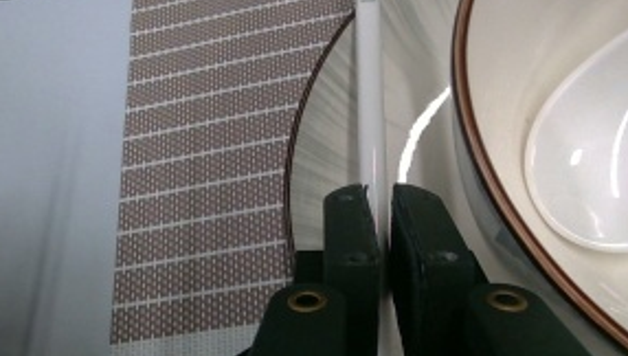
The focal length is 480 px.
Can you tell me whether the dark-rimmed plate located at column 315, row 141 or point column 462, row 332 is closer to the camera?
In the comparison between the dark-rimmed plate located at column 315, row 141 and point column 462, row 332, the closer to the camera is point column 462, row 332.

Depth check: is point column 398, row 58 in front of point column 297, row 293 from the camera's point of view?
No

How far off is the dark-rimmed plate located at column 315, row 141 from point column 3, row 36? [cm]
The estimated distance from the dark-rimmed plate located at column 315, row 141 to point column 3, row 36 is 17.9 cm.

How far away does point column 479, row 31 sit from the point where this was shot? [cm]
The depth of point column 479, row 31 is 9.0 cm.

Which one is less deep in the scene, point column 29, row 165 or point column 192, row 282?
Comparing point column 29, row 165 with point column 192, row 282, the nearer to the camera is point column 192, row 282.

What's the z-distance of point column 3, row 36 from the camera? [cm]
In camera coordinates, point column 3, row 36 has a depth of 22.7 cm.

Roughly how far is point column 479, row 31 from point column 297, row 293 in the actual scene? [cm]
The segment joining point column 479, row 31 and point column 297, row 293 has a length of 6.0 cm.

